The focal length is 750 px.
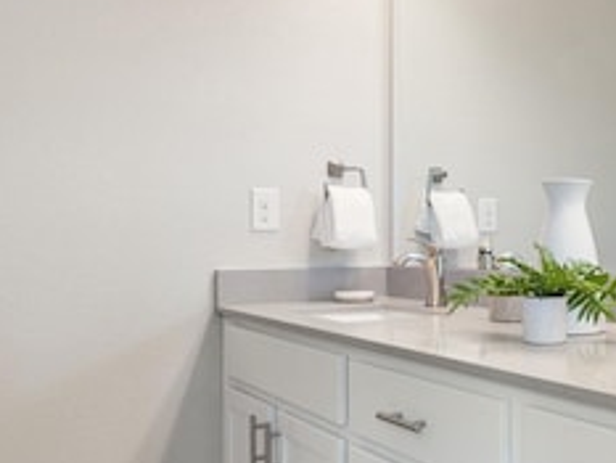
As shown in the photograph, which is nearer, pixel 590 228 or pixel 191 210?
pixel 590 228

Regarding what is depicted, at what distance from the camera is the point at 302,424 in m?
1.56

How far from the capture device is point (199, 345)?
2.09 m

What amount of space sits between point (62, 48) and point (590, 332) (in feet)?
4.57

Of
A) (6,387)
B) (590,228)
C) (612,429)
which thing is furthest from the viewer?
(6,387)

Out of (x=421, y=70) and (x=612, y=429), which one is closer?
(x=612, y=429)

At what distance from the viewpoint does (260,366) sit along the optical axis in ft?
5.93

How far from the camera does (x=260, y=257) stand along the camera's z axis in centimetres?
215

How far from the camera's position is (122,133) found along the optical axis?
6.61 ft

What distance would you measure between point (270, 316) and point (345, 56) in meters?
0.87

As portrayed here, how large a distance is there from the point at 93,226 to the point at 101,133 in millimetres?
222

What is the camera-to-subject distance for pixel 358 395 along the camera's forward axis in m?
1.34

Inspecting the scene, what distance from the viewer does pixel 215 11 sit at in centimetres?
210

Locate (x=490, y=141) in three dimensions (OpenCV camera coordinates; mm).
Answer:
(490, -242, 1952)

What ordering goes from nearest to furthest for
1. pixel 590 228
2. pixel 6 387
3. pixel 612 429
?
pixel 612 429 → pixel 590 228 → pixel 6 387

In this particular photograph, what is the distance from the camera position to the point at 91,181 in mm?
1989

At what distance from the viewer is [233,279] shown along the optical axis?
210 cm

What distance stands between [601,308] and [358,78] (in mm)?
1258

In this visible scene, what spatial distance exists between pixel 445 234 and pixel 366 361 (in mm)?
756

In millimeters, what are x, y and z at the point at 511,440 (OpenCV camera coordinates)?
(270, 278, 957)

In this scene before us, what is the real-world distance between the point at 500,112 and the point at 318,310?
0.69 metres

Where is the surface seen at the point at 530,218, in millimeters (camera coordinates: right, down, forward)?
(547, -34, 1774)

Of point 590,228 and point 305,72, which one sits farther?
point 305,72
